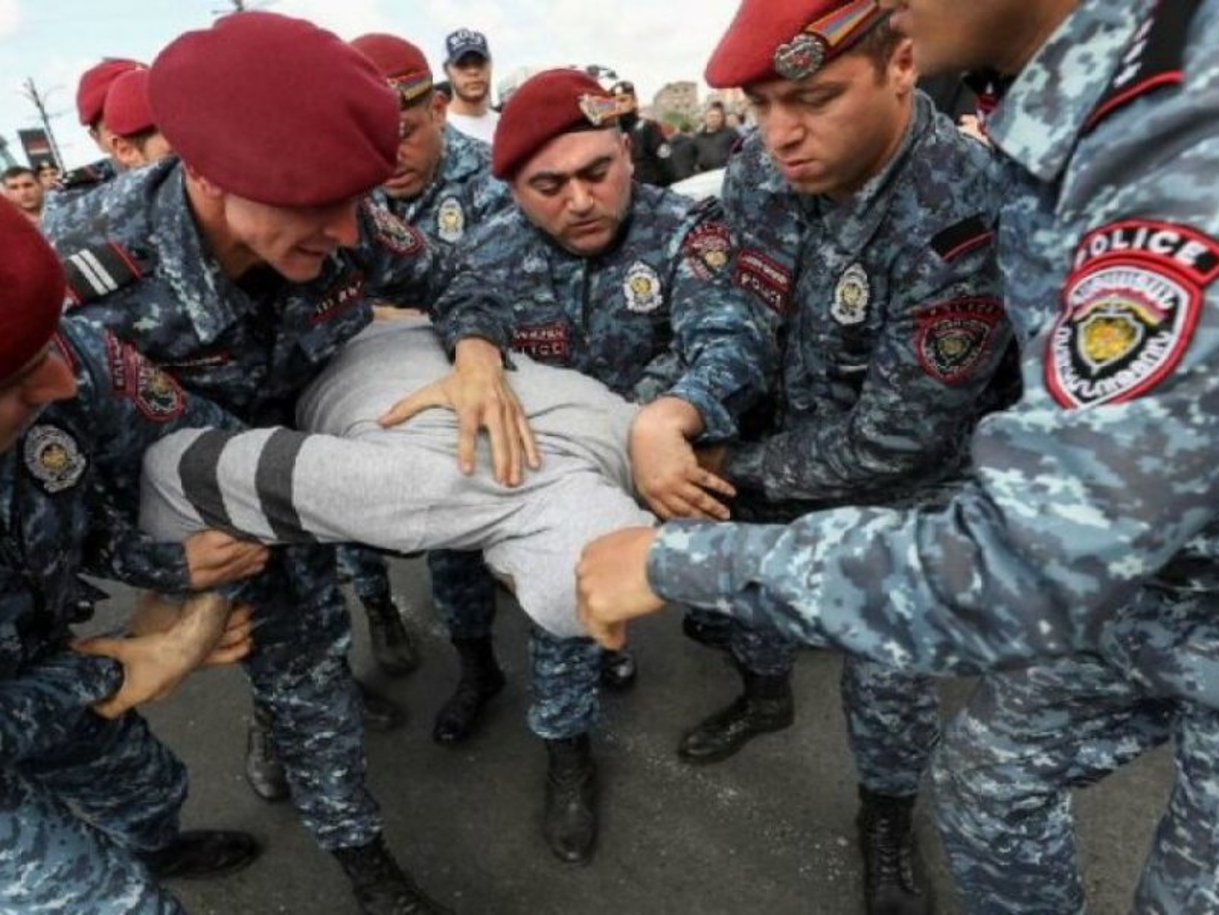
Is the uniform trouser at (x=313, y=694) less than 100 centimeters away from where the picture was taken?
no
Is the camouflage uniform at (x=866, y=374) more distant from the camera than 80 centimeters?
yes
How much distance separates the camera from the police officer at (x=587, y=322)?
215 centimeters
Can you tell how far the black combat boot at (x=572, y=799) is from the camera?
207 centimeters
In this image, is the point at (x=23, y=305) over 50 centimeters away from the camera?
yes
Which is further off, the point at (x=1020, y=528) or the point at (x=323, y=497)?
the point at (x=323, y=497)
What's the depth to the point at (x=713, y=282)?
190 centimeters
